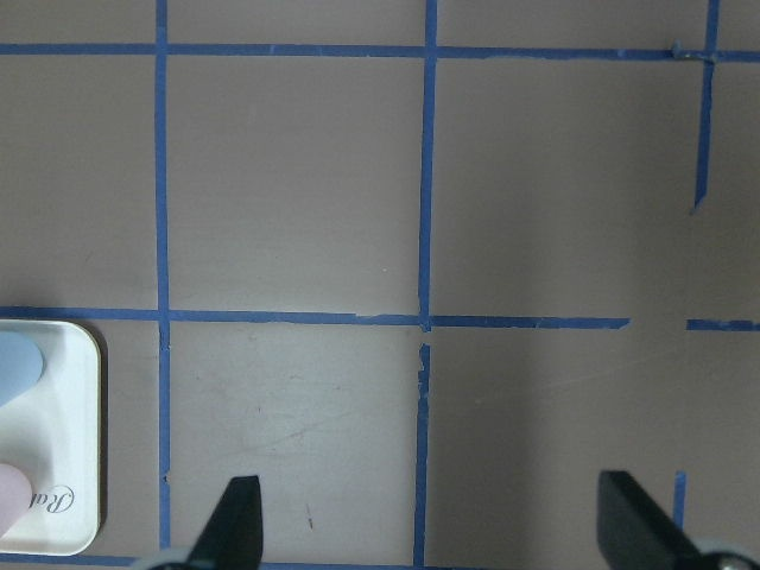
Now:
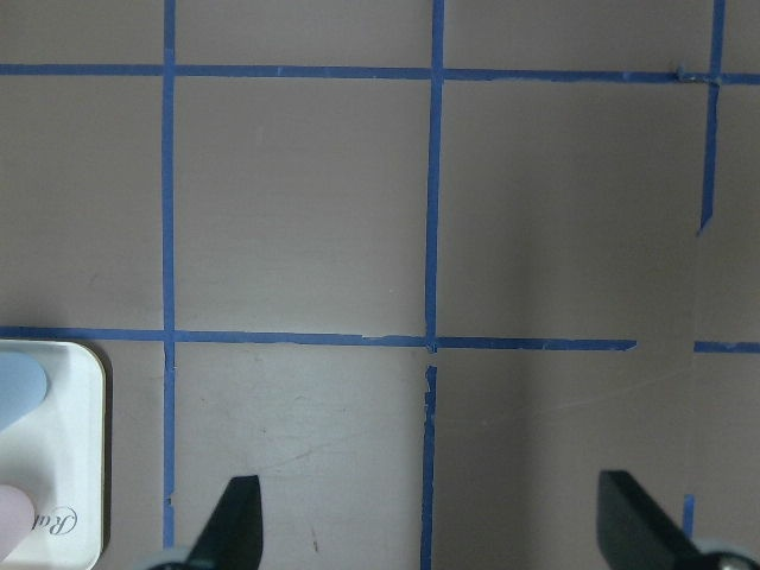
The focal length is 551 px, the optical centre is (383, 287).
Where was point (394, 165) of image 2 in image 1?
[388, 144]
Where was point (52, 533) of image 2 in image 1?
[50, 511]
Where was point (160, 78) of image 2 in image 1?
[152, 58]
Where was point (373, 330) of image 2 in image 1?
[367, 309]
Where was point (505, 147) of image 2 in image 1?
[498, 126]
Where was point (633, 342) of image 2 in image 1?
[626, 320]
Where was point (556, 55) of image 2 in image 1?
[550, 32]
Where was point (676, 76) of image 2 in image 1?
[671, 53]
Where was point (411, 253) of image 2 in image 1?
[404, 232]
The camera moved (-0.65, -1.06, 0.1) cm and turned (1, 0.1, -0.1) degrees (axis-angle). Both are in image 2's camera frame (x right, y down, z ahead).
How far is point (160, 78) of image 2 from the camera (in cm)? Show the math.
Same point in image 1: (152, 58)
Lens distortion: small
Without the rotation = (152, 58) rotated by (-1, -0.1, 0.1) degrees = (153, 69)
Disparity in y = 69 - 78 = -9 px, too small to triangulate
Depth ~ 49.9 cm
